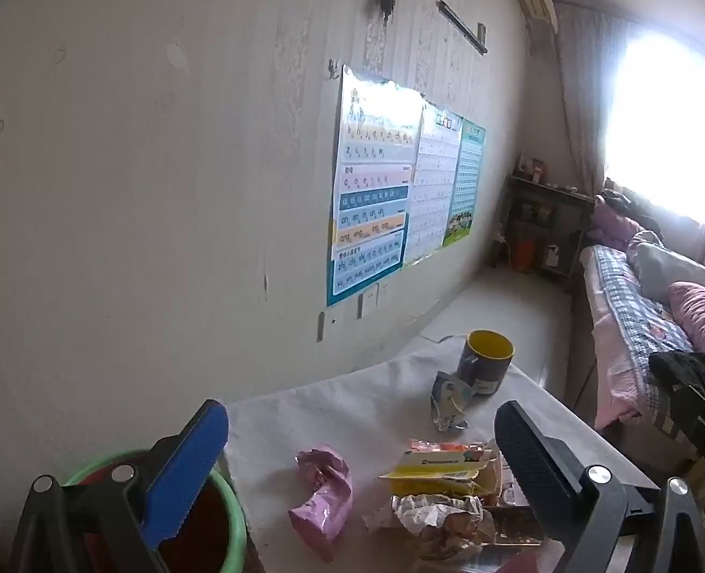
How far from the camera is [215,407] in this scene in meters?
0.097

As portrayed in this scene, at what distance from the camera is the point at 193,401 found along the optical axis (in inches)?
21.85

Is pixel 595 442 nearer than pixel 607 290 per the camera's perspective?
Yes

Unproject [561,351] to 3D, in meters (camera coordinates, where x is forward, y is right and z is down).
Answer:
(1.389, 1.040, 0.308)

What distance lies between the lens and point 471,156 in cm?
137.9

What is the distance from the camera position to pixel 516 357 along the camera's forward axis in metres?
1.351

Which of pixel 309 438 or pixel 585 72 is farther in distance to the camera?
pixel 585 72

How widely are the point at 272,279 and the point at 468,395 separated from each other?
42.5 centimetres

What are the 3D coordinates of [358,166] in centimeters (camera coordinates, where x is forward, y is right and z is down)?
(75.9, 1.3, -28.9)

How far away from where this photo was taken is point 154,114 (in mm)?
349

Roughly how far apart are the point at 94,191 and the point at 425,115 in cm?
92.1

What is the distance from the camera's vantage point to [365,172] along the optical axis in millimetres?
789

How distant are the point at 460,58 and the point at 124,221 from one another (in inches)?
48.93

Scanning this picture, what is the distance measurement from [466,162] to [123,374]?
144.9 centimetres

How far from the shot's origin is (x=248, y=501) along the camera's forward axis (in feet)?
0.998

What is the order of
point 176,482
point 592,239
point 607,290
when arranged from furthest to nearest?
point 592,239, point 607,290, point 176,482

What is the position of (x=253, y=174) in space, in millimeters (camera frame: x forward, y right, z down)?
(530, -170, -195)

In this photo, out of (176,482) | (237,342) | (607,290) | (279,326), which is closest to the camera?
(176,482)

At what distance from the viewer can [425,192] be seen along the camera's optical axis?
43.33 inches

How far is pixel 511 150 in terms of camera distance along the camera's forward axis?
2050mm

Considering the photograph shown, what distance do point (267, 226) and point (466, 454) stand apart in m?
0.499

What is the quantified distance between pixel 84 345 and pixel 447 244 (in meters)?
1.396

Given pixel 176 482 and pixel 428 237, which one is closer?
pixel 176 482
